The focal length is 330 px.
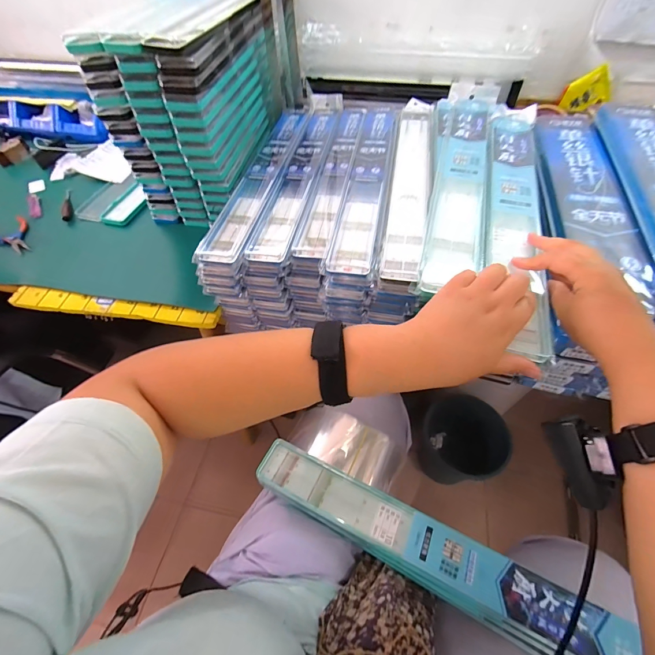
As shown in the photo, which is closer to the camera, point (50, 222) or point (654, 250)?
point (654, 250)

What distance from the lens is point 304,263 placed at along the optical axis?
0.47m

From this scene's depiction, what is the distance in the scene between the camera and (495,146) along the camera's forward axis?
484 millimetres

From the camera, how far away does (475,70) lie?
2.267ft

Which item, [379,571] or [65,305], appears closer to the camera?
[379,571]

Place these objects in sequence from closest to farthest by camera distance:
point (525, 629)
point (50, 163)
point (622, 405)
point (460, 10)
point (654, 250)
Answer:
point (622, 405) → point (525, 629) → point (654, 250) → point (460, 10) → point (50, 163)

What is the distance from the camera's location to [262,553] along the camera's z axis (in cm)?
41.1

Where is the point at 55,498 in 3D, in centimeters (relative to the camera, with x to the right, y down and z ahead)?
(-13.8, 8.7, 16.8)

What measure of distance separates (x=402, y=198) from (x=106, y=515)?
49.4 cm

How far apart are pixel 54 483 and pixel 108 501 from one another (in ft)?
0.09

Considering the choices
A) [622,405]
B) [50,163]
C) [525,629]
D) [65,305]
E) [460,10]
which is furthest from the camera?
[50,163]

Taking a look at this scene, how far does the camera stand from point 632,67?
658 mm

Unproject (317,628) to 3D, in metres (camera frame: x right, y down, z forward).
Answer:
(-0.010, 0.302, 0.333)

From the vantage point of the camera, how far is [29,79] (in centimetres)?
91.3

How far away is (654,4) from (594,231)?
21.37 inches

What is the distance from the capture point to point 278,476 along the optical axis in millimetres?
434

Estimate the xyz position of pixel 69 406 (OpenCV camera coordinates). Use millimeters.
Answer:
(-171, 52, 219)

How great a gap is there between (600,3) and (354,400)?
2.752ft

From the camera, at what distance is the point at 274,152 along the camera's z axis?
1.909 ft

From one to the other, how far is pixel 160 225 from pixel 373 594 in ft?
2.31

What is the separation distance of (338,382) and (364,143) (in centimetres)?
47.5

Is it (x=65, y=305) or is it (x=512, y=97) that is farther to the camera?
(x=512, y=97)

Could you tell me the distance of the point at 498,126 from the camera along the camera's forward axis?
0.52 metres
